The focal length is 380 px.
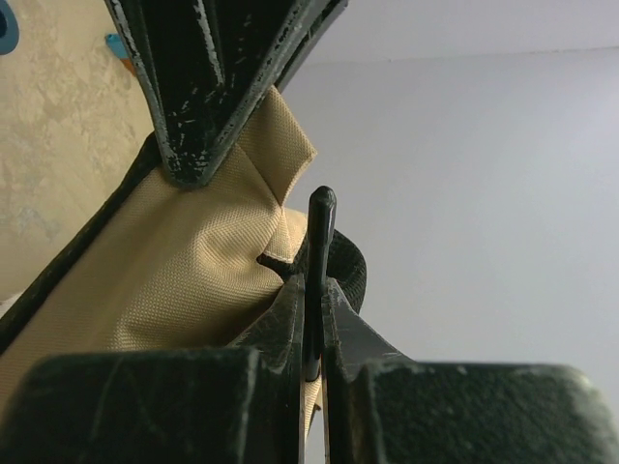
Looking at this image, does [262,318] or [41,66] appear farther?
[41,66]

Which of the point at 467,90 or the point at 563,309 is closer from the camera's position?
the point at 563,309

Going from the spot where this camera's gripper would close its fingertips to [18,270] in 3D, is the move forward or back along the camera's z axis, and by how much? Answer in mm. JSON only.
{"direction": "forward", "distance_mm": 253}

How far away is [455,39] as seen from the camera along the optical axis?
66.3 centimetres

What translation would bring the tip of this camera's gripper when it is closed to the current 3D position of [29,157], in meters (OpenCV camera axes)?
(-0.314, -0.107, 0.262)

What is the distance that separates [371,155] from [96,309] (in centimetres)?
62.3

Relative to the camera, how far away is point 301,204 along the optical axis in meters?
0.698

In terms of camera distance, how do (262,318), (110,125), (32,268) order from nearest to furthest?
1. (262,318)
2. (32,268)
3. (110,125)

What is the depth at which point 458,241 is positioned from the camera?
2.088 feet

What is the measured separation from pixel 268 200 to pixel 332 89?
0.664m

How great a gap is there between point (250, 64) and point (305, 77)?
0.694 metres

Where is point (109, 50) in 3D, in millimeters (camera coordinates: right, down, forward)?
(-290, -262, 526)

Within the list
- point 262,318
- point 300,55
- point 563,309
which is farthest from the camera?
point 563,309

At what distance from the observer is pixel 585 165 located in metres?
0.627

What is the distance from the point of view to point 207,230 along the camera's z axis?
0.120m

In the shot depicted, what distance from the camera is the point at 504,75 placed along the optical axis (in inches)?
26.87

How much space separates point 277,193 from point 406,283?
540 millimetres

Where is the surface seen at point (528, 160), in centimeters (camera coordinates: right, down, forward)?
(36.1, -13.2, 64.4)

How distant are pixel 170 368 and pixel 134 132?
2.087ft

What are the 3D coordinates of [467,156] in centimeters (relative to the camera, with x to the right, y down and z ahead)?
(26.3, -14.4, 66.4)

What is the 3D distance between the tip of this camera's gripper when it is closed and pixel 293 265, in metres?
0.011

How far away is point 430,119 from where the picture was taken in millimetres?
688

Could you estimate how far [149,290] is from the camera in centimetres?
11.3

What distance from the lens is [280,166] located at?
124mm

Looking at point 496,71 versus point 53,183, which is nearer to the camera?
point 53,183

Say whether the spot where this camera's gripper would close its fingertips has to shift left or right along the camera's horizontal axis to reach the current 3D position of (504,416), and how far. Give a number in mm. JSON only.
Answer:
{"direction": "right", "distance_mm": 17}

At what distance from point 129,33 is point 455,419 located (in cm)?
12.1
